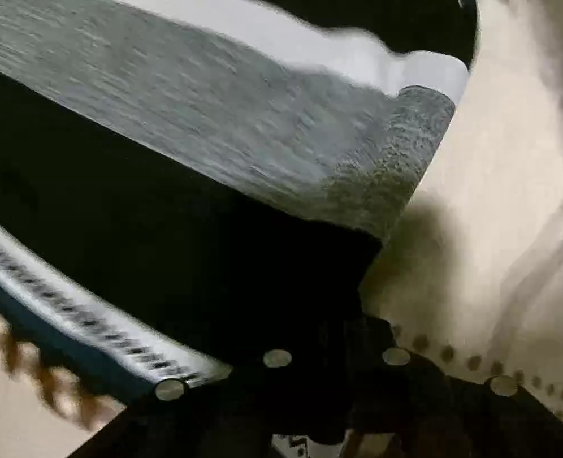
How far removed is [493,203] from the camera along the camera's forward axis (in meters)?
0.166

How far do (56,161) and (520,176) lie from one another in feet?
0.817

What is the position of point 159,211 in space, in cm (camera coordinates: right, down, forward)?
(-5.2, -0.6, 14.0)

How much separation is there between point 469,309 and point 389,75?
0.125 meters

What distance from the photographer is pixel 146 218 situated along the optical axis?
0.139m

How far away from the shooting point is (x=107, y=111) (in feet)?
0.447

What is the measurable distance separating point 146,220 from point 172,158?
0.028 meters

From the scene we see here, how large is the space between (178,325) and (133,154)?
0.243ft

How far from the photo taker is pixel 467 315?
15.7cm

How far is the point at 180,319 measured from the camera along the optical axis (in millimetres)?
137

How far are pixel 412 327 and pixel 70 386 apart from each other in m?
0.172

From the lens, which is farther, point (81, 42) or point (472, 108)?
point (472, 108)

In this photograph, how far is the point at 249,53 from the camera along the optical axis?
140 millimetres

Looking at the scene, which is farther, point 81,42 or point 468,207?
point 468,207

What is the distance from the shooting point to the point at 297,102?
0.141 meters

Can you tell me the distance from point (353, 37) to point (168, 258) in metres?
0.131

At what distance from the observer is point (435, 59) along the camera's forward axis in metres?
0.148

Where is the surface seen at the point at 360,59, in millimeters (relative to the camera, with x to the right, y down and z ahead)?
(35, -79, 145)

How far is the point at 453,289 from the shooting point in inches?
6.22

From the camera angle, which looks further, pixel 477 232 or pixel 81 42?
pixel 477 232

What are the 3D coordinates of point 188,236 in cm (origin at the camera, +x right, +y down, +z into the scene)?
(-3.9, 0.3, 14.0)
